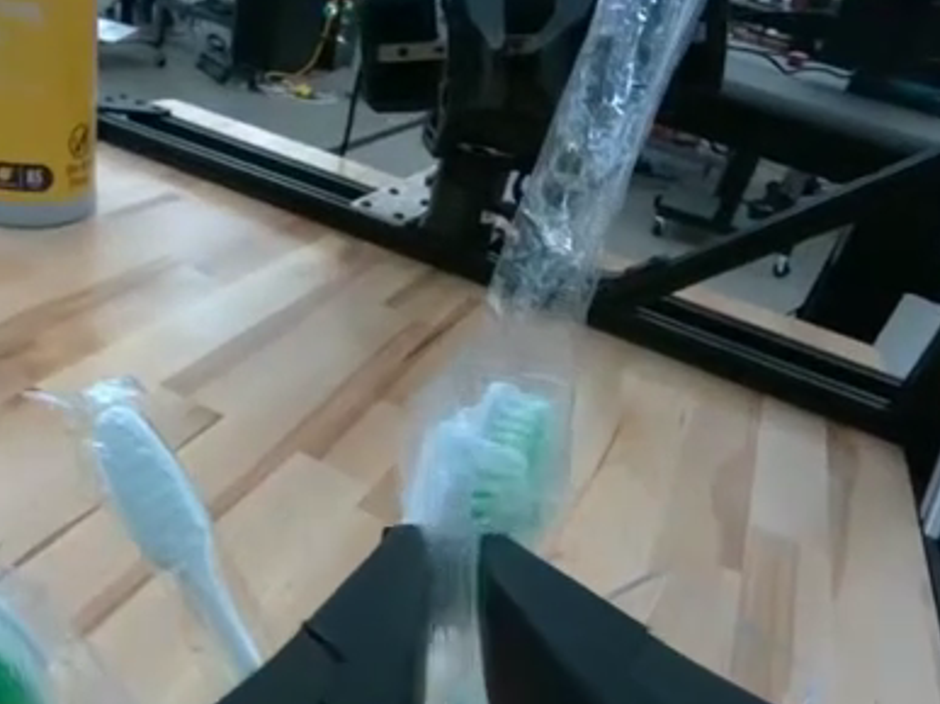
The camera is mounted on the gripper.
[INFO] lateral move to align with the wrapped green toothbrush located at x=477, y=457: Right: 0.005 m.
[INFO] wrist-cam vertical offset from the gripper axis to the wrapped green toothbrush located at x=477, y=457: Up: 0.007 m.
[INFO] the wrapped green toothbrush located at x=477, y=457 offset from the gripper tips along pointing direction: 0.021 m.
